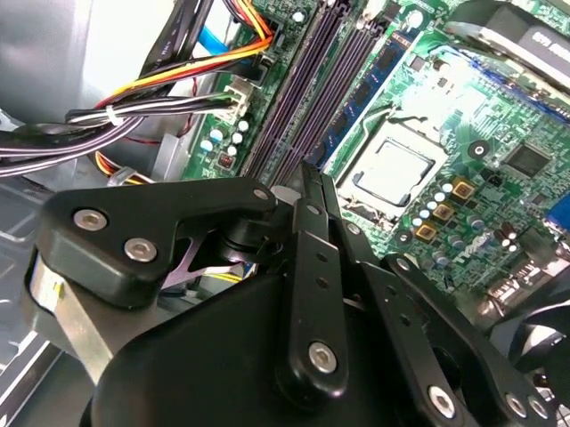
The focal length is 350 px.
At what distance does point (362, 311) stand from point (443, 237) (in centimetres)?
18.1

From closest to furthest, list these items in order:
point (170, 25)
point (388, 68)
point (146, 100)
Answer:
point (170, 25) → point (146, 100) → point (388, 68)

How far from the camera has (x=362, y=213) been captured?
24.0 centimetres

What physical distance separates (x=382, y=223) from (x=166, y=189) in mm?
177

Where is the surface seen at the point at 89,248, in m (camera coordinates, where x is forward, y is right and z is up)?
(0.067, -0.037, -0.007)

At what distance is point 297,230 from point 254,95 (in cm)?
12.9

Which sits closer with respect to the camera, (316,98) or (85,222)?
(85,222)

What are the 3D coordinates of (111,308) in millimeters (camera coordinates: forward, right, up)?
(70, -34, -19)

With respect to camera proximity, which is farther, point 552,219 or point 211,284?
point 211,284

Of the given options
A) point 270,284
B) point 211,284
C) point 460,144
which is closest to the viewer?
point 270,284

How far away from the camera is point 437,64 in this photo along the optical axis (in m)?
0.189

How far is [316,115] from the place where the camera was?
0.208 m

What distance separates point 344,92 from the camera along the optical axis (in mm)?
200

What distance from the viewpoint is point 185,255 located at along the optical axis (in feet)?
0.321

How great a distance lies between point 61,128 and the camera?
163 mm

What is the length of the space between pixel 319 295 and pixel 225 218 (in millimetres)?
38

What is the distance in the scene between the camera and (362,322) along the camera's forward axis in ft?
0.286

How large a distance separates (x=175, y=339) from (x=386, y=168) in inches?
7.23

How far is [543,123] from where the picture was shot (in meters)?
0.200

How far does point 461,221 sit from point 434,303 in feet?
0.503

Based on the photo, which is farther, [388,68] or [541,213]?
[541,213]

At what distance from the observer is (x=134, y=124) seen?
0.579 feet

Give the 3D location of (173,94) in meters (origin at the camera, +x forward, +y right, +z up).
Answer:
(0.220, -0.069, 0.073)
